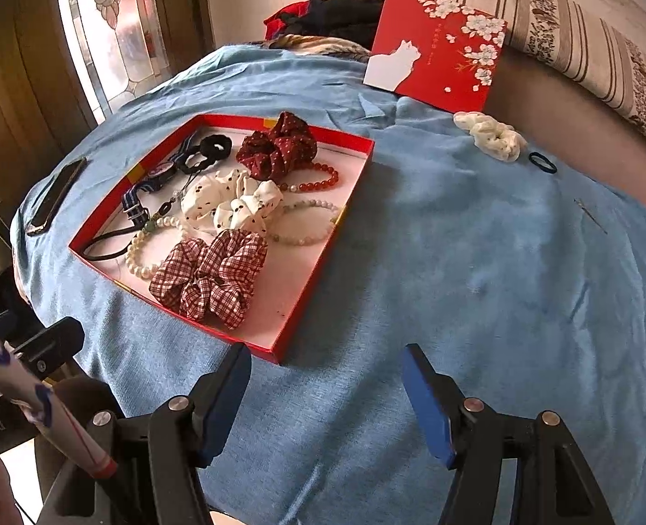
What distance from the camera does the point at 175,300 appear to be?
0.189 meters

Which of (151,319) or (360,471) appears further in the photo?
(151,319)

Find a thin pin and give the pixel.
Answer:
(590, 216)

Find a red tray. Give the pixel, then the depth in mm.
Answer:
[286,287], 220 mm

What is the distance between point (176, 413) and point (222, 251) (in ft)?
0.472

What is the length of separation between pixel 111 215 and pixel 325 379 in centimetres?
29.8

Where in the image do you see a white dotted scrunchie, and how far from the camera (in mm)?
(231, 204), 226 mm

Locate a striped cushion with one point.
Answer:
[583, 48]

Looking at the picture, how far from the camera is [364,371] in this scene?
0.184 metres

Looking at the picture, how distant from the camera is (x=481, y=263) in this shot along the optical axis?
244 mm

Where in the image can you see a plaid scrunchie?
[210, 276]

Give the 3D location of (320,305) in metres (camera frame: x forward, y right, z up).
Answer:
(0.215, -0.002, -0.033)

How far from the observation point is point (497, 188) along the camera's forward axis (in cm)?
30.9

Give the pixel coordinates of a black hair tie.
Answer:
(543,163)

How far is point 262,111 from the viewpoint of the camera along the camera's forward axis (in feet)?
1.285

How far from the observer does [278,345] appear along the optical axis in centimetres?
17.2

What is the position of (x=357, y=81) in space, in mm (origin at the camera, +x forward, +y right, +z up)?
(484, 68, 366)

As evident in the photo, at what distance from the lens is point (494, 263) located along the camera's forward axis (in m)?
0.245

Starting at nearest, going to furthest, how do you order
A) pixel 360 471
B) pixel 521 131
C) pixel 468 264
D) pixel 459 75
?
1. pixel 360 471
2. pixel 468 264
3. pixel 459 75
4. pixel 521 131

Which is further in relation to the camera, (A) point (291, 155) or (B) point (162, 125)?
(B) point (162, 125)

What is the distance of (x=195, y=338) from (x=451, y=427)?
0.615ft

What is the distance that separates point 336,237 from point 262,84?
435mm

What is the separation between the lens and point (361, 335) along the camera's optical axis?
201mm
